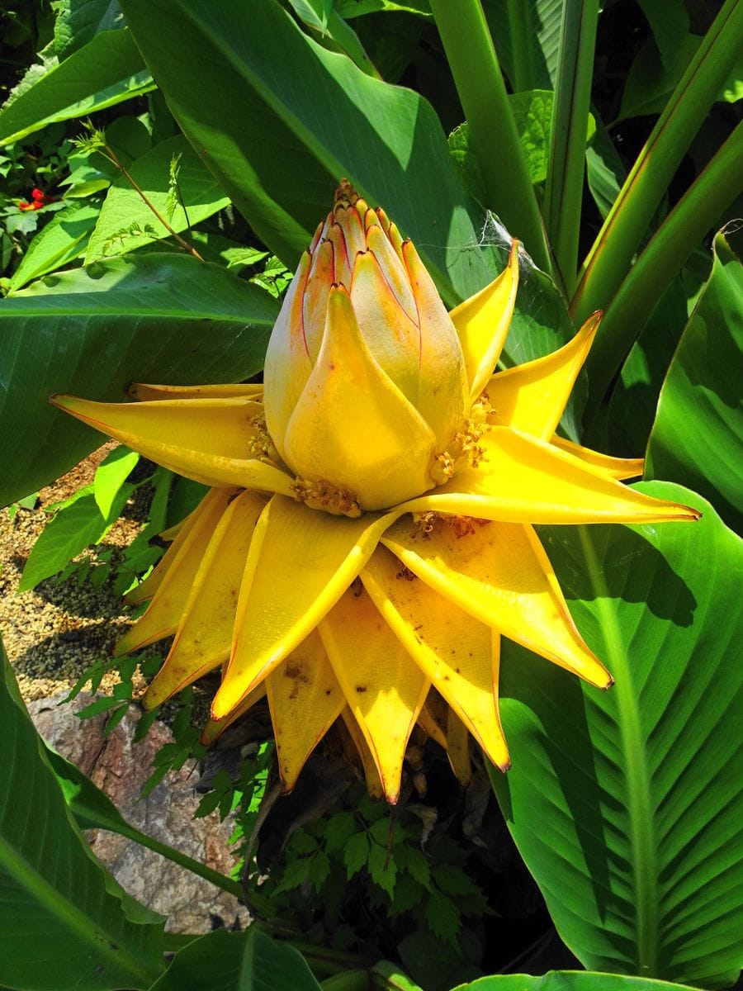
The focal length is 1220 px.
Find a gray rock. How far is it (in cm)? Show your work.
Pixel: (148, 817)
Edge pixels: (63, 692), (229, 927)
Size in pixels = √((229 − 63)² + (927 − 692)²) = 288 px
Actual size ≈ 20.6 cm
Distance from the camera = focal length × actual size ÷ size in pixels = 1220 × 20.6 ÷ 288 = 87.3 cm
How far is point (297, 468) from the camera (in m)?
0.459
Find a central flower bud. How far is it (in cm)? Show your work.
Pixel: (362, 366)
Edge pixels: (350, 184), (367, 509)
Size in pixels = √((367 − 350)² + (509 − 184)²) = 325 px
Actual size ≈ 11.8 cm
Distance from the camera = focal length × actual size ÷ size in pixels = 1220 × 11.8 ÷ 325 = 44.3 cm
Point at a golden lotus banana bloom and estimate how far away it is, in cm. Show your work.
Pixel: (371, 509)
Edge pixels: (286, 787), (410, 242)
Size in pixels = √((410 − 286)² + (787 − 242)²) = 559 px
Actual size ≈ 20.5 cm
Distance from the camera = focal length × actual size ÷ size in pixels = 1220 × 20.5 ÷ 559 = 44.7 cm
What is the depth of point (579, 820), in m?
0.494
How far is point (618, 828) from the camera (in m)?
0.495
